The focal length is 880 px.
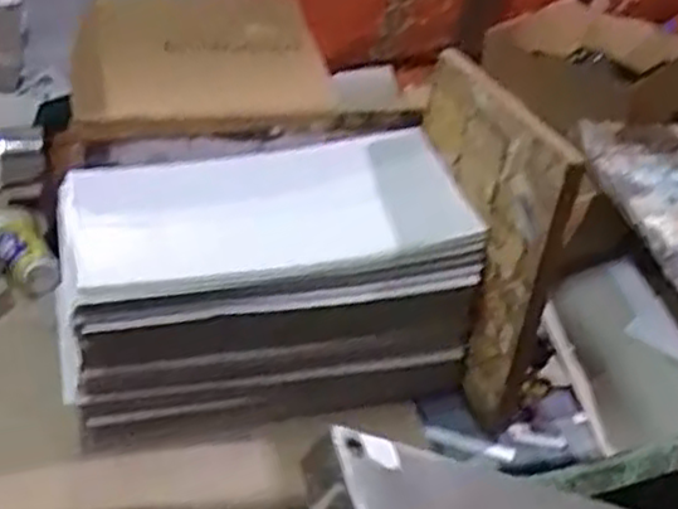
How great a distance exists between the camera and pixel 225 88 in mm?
1096

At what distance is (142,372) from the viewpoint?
76.1cm

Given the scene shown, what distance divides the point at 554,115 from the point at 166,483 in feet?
3.242

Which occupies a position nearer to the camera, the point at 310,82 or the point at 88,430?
the point at 88,430

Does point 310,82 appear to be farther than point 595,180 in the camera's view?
Yes

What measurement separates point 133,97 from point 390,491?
0.746m

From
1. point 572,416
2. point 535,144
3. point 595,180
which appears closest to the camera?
point 535,144

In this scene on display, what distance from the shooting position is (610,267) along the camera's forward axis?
1.044 meters

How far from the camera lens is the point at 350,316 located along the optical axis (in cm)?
79.3

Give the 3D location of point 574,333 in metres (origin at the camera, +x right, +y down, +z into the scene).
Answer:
(0.256, 0.085, 0.961)

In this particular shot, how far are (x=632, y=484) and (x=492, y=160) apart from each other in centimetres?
29.7

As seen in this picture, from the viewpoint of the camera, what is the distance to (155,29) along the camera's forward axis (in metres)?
1.012

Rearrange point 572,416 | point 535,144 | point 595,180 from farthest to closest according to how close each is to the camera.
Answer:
point 595,180, point 572,416, point 535,144

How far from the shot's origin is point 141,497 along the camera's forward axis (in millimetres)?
742

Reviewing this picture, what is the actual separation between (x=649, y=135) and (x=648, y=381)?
35.9 centimetres

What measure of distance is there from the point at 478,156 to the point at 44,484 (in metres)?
0.480

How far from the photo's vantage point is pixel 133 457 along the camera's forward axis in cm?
77.2

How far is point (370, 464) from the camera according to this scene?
1.673ft

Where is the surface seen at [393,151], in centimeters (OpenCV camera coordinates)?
(5.3, -10.1, 87.0)

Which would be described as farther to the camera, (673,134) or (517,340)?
(673,134)

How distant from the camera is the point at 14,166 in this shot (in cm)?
107.5

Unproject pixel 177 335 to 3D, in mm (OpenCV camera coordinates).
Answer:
(-138, 70, 752)

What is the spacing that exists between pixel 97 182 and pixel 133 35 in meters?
0.248
